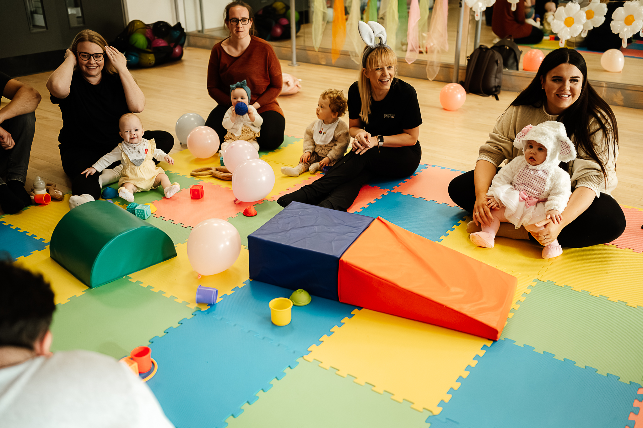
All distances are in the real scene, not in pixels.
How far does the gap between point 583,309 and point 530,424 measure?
792 millimetres

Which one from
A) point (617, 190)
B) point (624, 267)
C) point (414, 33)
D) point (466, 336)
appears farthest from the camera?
point (414, 33)

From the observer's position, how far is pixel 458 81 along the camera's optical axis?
19.7 feet

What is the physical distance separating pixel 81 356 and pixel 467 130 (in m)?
4.28

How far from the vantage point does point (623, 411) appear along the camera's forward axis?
1743mm

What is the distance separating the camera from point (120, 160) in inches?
139

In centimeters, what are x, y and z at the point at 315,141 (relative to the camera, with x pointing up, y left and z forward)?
(53, 4, 372)

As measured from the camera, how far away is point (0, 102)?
5.32 m

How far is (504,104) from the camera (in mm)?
5305

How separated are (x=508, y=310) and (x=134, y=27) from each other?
6.57 metres

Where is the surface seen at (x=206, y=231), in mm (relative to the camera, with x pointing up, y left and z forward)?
(-85, 547, 2418)

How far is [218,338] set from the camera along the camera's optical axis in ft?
6.91

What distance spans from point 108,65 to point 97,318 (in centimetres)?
192

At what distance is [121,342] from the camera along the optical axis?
2.08 meters

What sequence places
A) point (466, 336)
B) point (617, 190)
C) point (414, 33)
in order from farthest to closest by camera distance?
point (414, 33) → point (617, 190) → point (466, 336)

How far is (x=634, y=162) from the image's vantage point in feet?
12.6

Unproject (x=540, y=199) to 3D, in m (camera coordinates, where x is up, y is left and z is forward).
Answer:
(0.07, -1.14, 2.63)

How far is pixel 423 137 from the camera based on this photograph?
446 cm

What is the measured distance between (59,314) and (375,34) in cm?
233

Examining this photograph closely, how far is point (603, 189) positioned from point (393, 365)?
1595 millimetres

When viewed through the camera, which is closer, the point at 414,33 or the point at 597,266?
the point at 597,266

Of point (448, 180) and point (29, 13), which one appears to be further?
point (29, 13)
